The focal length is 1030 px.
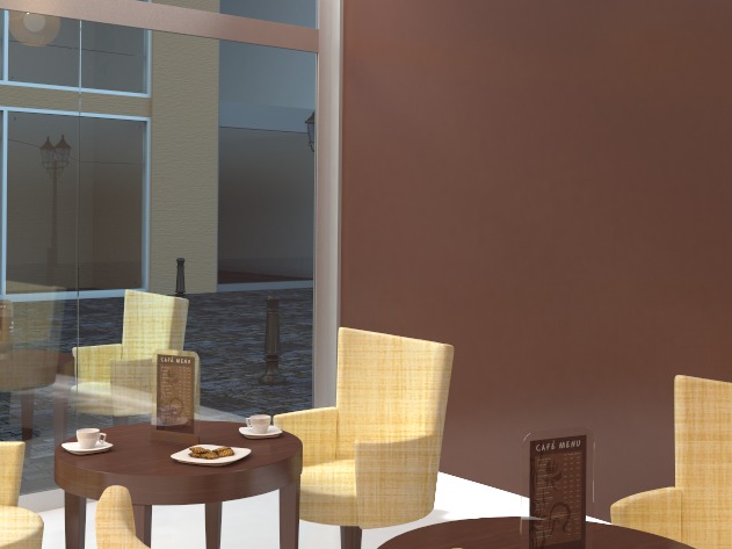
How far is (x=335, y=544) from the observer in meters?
4.79

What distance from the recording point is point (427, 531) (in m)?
2.76

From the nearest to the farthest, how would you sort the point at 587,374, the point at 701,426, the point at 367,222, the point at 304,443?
1. the point at 701,426
2. the point at 304,443
3. the point at 587,374
4. the point at 367,222

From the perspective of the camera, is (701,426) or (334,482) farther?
(334,482)

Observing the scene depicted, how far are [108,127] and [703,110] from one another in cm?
298

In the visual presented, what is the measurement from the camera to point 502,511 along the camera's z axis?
17.5 feet

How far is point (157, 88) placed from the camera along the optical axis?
555cm

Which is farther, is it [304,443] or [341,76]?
[341,76]

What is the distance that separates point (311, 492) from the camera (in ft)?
12.9

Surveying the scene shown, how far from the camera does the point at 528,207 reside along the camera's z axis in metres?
5.15

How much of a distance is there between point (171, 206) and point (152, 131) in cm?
42

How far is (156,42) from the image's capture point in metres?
5.53

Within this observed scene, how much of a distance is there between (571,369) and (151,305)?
7.41 feet

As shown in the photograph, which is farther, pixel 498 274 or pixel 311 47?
pixel 311 47

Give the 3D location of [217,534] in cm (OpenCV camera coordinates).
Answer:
(-59, 102, 414)

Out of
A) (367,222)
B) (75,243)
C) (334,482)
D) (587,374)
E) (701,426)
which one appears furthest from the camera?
(367,222)

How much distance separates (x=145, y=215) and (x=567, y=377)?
2.38 metres

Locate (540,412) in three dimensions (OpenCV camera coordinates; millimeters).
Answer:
(862, 682, 5142)

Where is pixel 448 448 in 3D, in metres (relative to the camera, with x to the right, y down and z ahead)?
(0.45, 0.94, 5.67)

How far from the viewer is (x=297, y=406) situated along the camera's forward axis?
6288 millimetres

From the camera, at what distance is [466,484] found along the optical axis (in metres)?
5.71

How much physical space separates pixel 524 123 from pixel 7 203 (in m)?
2.60

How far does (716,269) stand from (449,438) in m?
1.93
